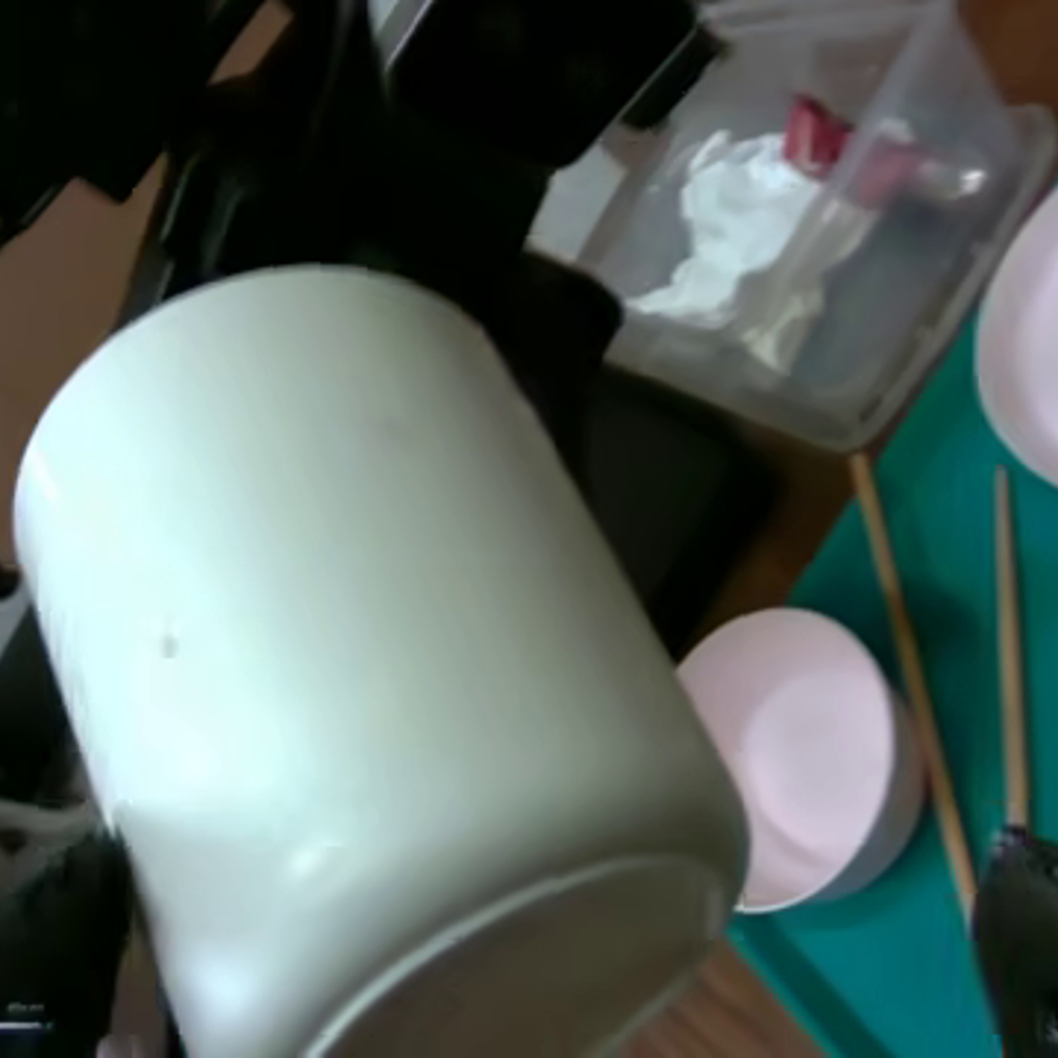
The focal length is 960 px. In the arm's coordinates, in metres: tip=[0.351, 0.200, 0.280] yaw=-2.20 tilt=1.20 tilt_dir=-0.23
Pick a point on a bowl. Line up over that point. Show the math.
Bowl: pixel (794, 700)
Where the gripper would land: (544, 874)
Offset right in the image ≈ -0.124 m (measured in the arm's xy plane; from this camera angle, the point appears right of the landing spot)
Offset up in the image ≈ 0.148 m
Image right, in the arm's axes = (cos(yaw), sin(yaw)) = (cos(-2.20), sin(-2.20)) = (-0.589, -0.808)
Image up, in the arm's axes = (-sin(yaw), cos(yaw)) = (0.808, -0.589)
Move = offset right · image right + offset up · image up = -0.124 · (-0.589, -0.808) + 0.148 · (0.808, -0.589) = (0.193, 0.013) m
Goal = tip + move = (0.351, 0.200) + (0.193, 0.013) = (0.544, 0.213) m
Distance to move = √(0.193² + 0.013²) = 0.193 m
Lined up already (within 0.02 m)? 0.193 ≥ 0.02, so no
